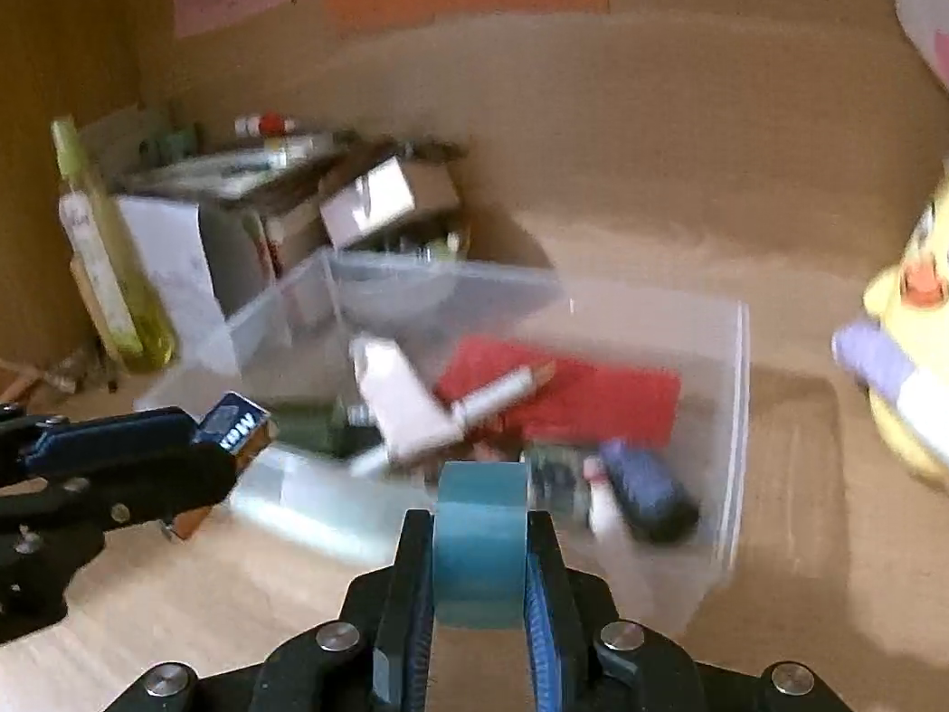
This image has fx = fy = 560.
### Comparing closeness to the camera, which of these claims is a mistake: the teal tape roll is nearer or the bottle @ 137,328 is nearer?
the bottle is nearer

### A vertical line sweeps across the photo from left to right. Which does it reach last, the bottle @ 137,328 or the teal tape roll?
the teal tape roll

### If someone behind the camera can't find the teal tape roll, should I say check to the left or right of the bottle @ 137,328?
right

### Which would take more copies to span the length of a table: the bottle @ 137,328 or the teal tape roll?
the teal tape roll

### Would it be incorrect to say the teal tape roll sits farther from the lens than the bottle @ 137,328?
yes

